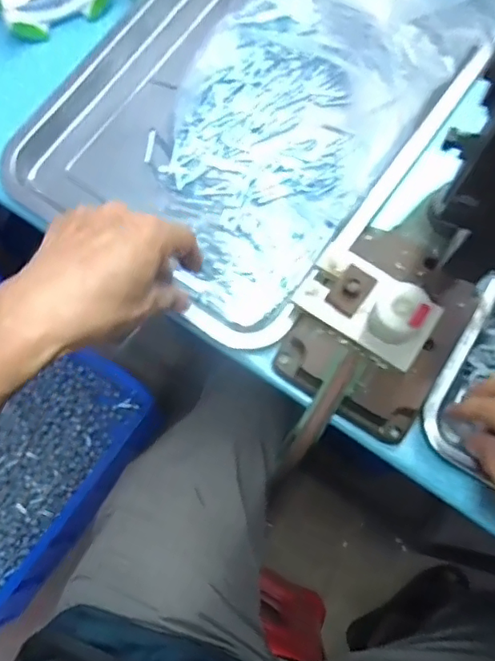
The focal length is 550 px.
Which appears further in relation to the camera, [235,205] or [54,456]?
[54,456]

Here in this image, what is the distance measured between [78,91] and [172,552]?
1.444 feet

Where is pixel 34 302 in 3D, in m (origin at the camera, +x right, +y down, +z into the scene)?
(-0.115, -0.014, 0.294)

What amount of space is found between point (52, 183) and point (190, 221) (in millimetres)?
127

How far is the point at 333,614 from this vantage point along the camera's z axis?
1.03 meters

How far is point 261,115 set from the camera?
51.8cm

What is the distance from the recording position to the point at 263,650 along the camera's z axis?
53.2 centimetres

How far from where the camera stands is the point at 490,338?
438mm

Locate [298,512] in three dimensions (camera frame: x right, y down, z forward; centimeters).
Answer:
(9.8, 35.3, 103.9)

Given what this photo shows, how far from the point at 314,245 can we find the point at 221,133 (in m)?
0.13

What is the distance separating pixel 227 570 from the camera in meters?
0.55

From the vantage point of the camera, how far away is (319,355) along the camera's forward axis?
417 millimetres

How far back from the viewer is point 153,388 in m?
1.16

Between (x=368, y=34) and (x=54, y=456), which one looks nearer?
(x=368, y=34)

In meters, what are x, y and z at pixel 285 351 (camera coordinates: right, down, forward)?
(0.030, 0.019, 0.442)

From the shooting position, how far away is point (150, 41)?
0.53 metres

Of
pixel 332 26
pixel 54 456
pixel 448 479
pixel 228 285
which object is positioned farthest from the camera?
pixel 54 456

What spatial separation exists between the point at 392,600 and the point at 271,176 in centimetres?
89.2

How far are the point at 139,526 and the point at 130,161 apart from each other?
0.35 m

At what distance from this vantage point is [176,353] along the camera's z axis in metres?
1.15

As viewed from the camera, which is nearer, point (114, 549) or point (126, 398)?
point (114, 549)

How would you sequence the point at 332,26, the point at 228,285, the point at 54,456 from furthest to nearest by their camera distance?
the point at 54,456 > the point at 332,26 > the point at 228,285

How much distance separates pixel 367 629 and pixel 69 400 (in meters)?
0.76
